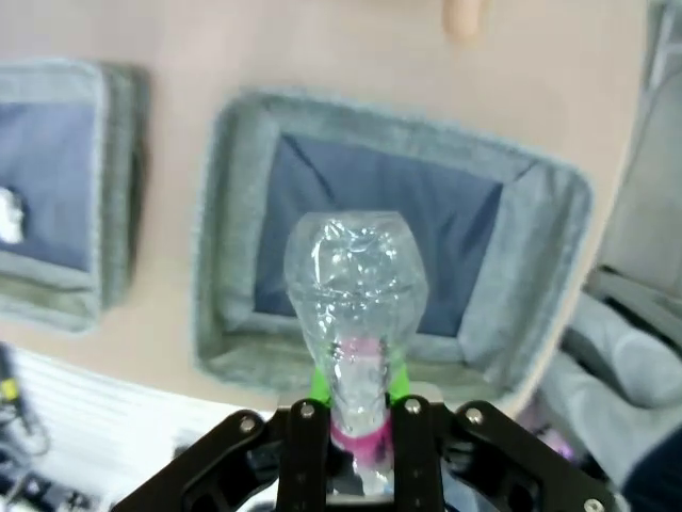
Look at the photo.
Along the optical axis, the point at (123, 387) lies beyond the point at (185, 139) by 0.247 m.
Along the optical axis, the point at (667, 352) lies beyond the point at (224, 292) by 0.461 m.
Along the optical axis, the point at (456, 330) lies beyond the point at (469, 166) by 0.056 m.
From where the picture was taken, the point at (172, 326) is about 0.350 m away.
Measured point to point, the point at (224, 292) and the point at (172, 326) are 0.074 m apart.
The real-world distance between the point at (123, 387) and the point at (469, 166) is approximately 0.584 m.
